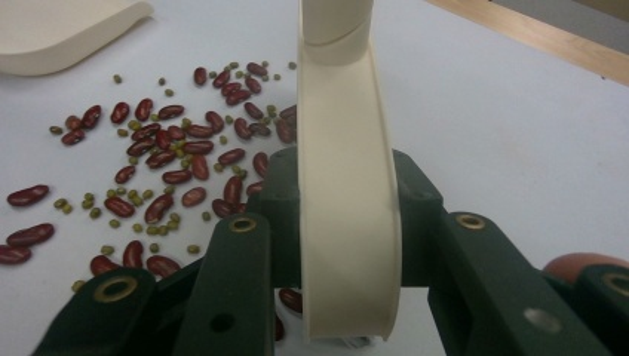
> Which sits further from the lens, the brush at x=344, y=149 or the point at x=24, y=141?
point at x=24, y=141
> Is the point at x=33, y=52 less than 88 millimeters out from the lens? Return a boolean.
False
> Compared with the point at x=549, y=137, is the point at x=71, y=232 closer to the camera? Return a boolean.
True
